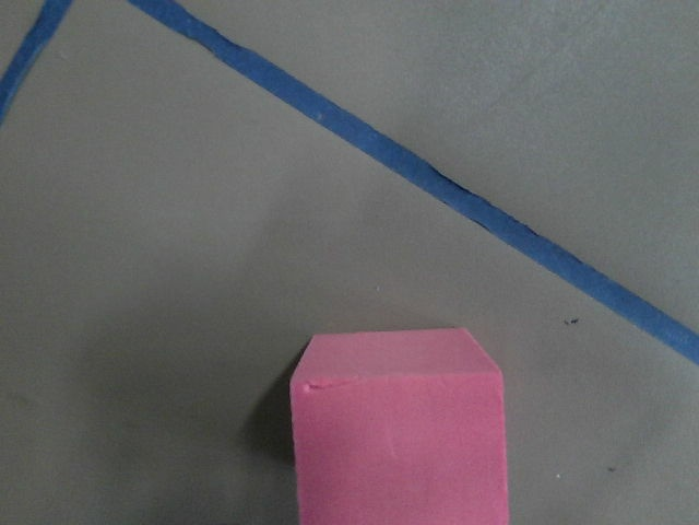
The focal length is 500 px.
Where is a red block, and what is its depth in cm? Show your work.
Location: (398, 432)
Opposite edges: (293, 434), (505, 425)
Span in the image = √((505 - 293)² + (434 - 425)²) = 212 px
Real span ≈ 6.2 cm
Depth = focal length · real span / span in the image = 500 · 6.2 / 212 = 14.6 cm
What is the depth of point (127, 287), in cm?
20.8
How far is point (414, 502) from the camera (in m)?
0.149
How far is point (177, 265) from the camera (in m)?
0.207
